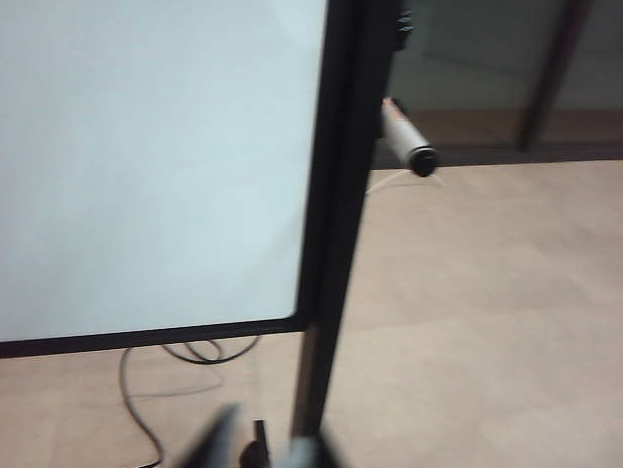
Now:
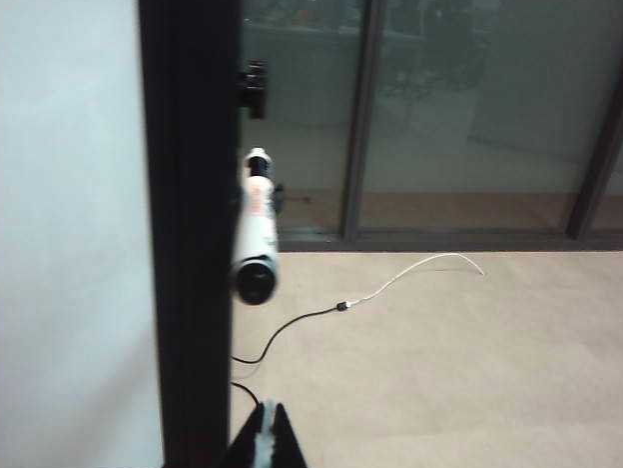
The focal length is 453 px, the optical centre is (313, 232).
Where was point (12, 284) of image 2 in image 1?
[212, 173]
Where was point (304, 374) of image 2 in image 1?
hidden
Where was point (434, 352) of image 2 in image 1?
[406, 258]
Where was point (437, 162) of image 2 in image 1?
[405, 80]
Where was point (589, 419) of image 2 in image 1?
[538, 305]
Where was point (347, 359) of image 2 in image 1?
hidden
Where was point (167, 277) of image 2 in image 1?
[324, 164]
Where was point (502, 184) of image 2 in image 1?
[464, 101]
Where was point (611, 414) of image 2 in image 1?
[556, 300]
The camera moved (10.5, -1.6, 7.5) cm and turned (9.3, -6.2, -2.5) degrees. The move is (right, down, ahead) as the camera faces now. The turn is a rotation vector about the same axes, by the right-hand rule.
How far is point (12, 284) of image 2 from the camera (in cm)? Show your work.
Match in image 1: (212, 173)
Lens distortion: small
With the camera's turn undone = (212, 173) rotated by (-9.3, 6.2, 2.5) degrees = (264, 244)
Parallax in x = 264 - 12 = 252 px
Pixels from centre = 264 - 313 = -49 px
Depth = (focal length * move right - pixels from centre * move ahead) / parallax = (453 * 10.5 - (-49) * 7.5) / 252 = (4756.5 - (-367.5)) / 252 = 5124 / 252 = 20.3 cm
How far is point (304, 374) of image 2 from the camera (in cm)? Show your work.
Match in image 1: hidden, so can't triangulate
Depth by eye: about 130.2 cm
